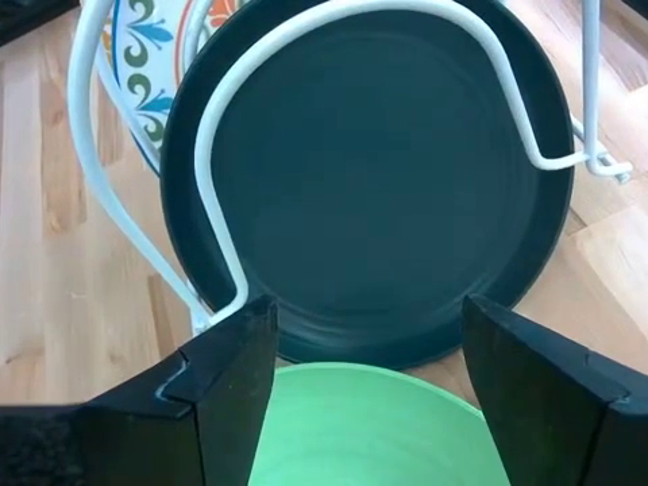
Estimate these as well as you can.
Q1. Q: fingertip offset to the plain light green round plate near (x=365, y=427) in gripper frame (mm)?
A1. left by 1; down by 105; forward by 72

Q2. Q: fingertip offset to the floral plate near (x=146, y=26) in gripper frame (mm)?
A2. left by 105; up by 78; forward by 134

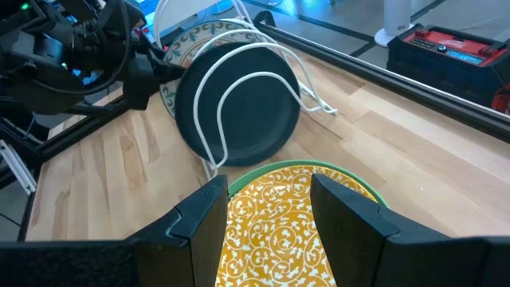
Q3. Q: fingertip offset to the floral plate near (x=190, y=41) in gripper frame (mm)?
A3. left by 109; up by 60; forward by 326

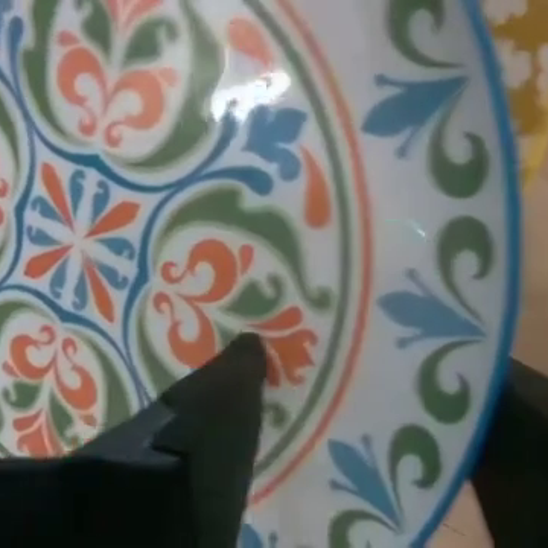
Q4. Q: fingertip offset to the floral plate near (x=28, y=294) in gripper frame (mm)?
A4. left by 82; up by 8; forward by 14

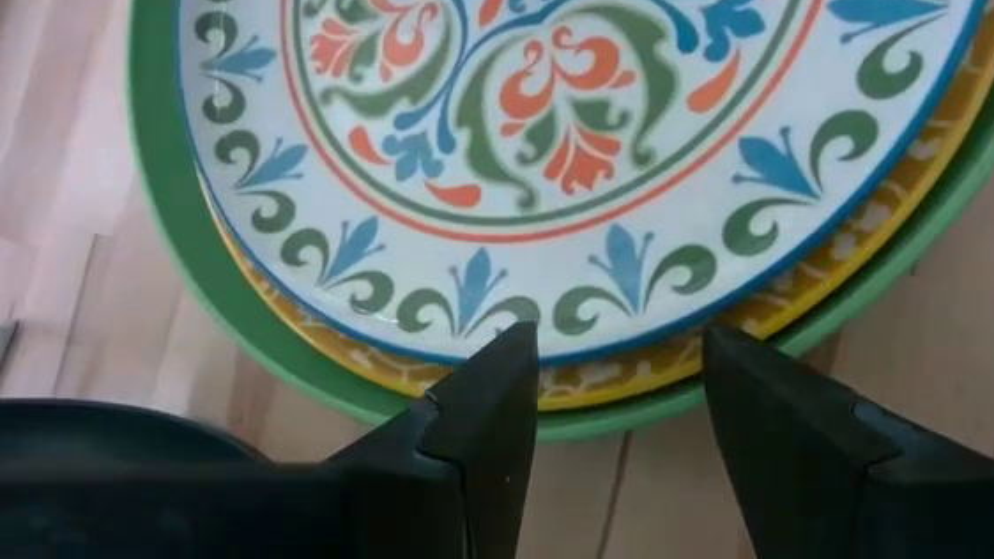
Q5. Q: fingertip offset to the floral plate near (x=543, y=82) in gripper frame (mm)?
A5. left by 17; up by 46; forward by 40

